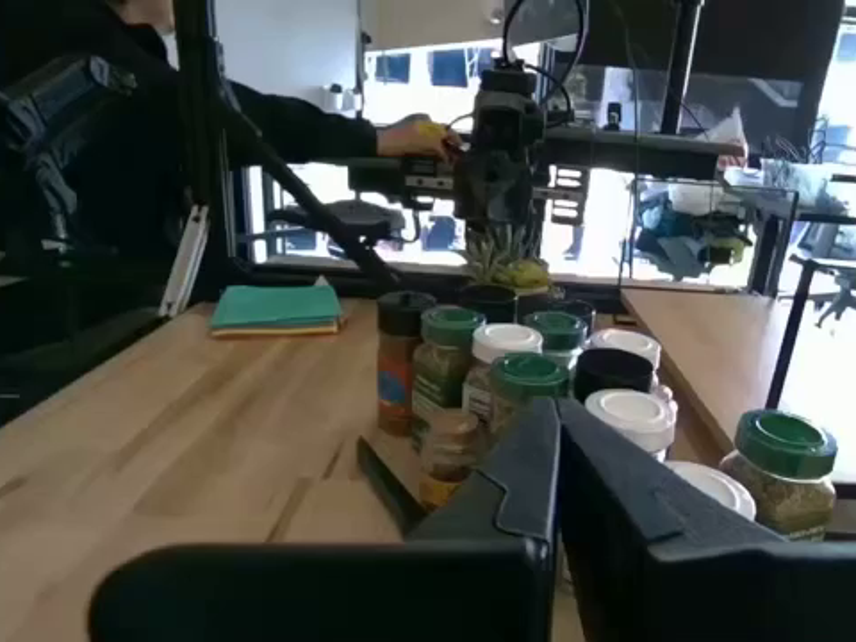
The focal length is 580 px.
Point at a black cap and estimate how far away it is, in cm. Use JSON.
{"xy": [405, 305], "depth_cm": 41.7}
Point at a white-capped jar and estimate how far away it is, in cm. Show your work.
Position in the image: (635, 412)
Endpoints: (603, 391), (672, 438)
Size in pixels = √((672 − 603)² + (438 − 391)²) = 83 px
Actual size ≈ 4.1 cm
Depth = focal length × actual size / size in pixels = 580 × 4.1 / 83 = 28.7 cm
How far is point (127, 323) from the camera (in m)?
0.625
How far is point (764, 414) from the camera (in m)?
0.291
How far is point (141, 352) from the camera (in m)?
0.546
